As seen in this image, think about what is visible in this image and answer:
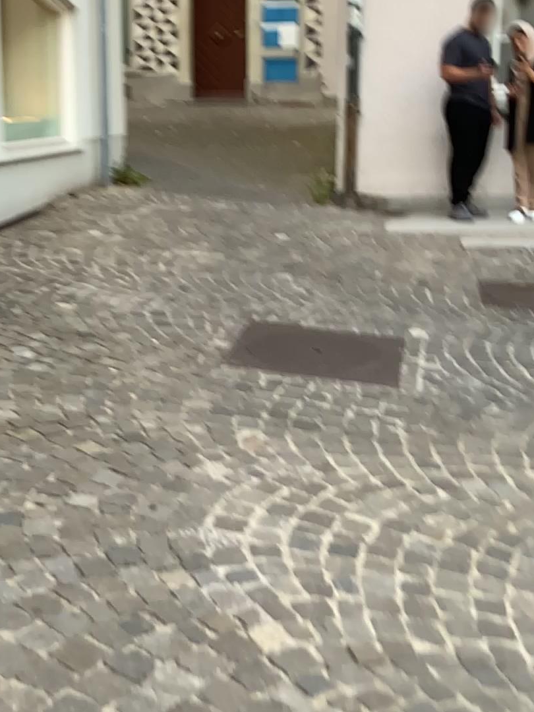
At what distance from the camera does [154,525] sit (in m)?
3.18

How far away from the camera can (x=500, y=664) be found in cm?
272

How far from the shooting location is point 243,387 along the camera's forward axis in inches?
180

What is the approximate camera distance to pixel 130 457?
3.69m

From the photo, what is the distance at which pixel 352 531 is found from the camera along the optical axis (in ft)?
10.9

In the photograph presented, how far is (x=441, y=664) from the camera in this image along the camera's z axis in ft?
8.75

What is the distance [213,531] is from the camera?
319cm

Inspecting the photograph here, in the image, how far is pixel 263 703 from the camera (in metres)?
2.40
